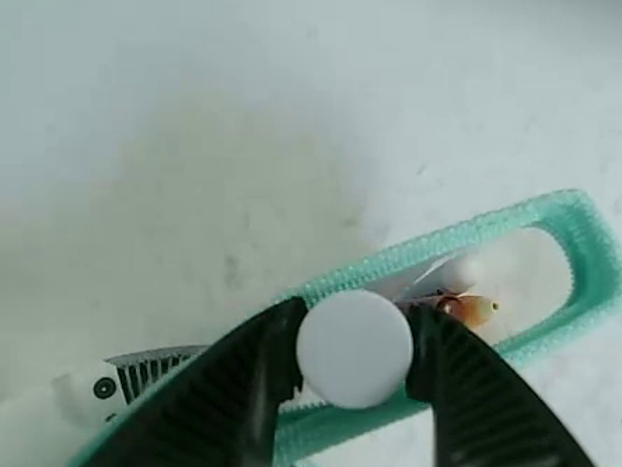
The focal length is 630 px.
In this photo, of the surface at column 42, row 31 and the surface at column 570, row 394, the one closer to the camera is the surface at column 570, row 394.
The real-world distance between the surface at column 486, row 453 and the surface at column 255, row 126 is approximately 30.0 centimetres.
From the viewpoint of this photo, the surface at column 486, row 453 is 8.9 centimetres away.
